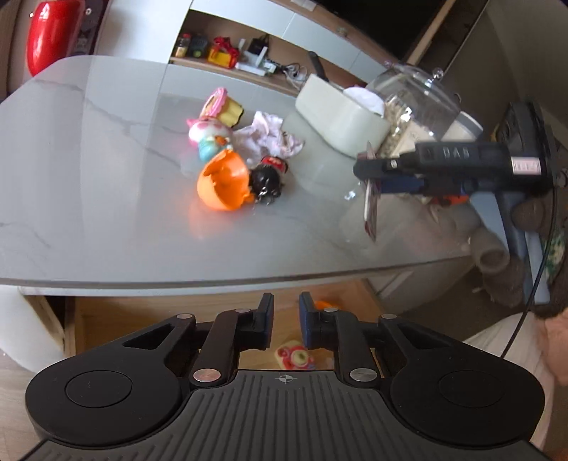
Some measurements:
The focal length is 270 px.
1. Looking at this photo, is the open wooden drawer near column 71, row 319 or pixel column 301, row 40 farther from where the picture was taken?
pixel column 301, row 40
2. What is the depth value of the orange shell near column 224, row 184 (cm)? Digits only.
21.0
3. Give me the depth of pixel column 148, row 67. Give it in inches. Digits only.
16.0
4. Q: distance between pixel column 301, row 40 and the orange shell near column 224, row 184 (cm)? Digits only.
162.7
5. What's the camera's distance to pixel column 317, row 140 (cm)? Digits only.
46.5
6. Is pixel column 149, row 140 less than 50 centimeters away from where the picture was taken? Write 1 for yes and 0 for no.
1
